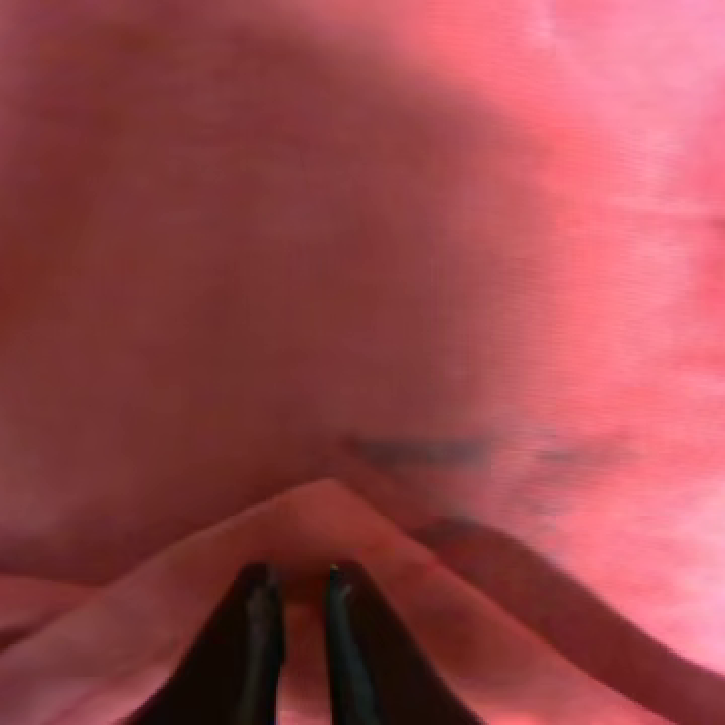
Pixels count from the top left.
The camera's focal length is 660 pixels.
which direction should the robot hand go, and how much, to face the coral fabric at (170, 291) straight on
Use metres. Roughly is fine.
0.02 to the left / 0.04 up
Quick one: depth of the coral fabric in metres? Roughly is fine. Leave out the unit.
0.10
